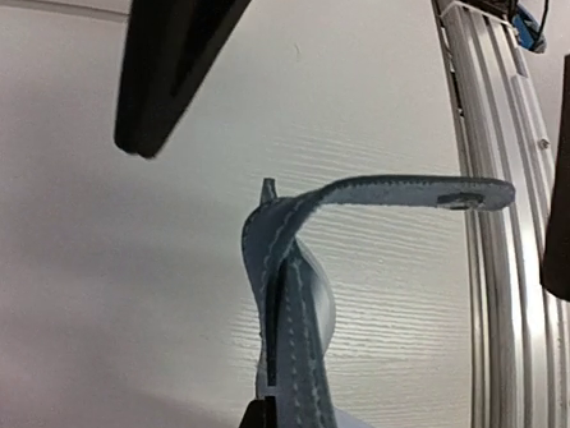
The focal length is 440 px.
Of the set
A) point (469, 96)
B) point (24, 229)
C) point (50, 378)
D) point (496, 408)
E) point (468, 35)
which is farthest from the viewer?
point (468, 35)

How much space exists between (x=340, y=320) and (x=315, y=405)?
201 mm

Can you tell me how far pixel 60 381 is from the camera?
20.4 centimetres

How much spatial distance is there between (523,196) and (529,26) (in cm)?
26.1

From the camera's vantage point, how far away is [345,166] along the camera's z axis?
1.015ft

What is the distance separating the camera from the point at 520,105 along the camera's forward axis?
38.8 centimetres

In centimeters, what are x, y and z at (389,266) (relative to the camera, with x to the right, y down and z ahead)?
(7.1, 3.6, 29.2)

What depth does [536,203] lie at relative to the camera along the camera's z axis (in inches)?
13.69

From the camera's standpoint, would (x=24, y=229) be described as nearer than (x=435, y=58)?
Yes

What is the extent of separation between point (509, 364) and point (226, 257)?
0.737 ft

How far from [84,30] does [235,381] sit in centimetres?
26.2

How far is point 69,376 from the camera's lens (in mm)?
207

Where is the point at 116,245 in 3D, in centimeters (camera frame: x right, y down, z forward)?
(-9.7, 1.9, 23.9)

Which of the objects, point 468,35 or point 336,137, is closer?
point 336,137

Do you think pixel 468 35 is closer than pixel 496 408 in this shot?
No

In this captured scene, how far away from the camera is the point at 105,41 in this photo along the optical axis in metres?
0.280

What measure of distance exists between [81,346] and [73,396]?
0.028 meters

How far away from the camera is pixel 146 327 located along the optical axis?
230 millimetres

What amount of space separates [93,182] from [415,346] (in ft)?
0.765

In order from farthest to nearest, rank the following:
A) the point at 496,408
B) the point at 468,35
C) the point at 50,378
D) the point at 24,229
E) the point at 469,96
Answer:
the point at 468,35
the point at 469,96
the point at 496,408
the point at 24,229
the point at 50,378

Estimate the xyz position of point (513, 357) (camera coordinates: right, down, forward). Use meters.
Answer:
(0.172, 0.110, 0.288)

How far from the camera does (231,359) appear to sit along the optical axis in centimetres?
23.9

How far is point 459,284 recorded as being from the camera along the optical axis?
12.04 inches
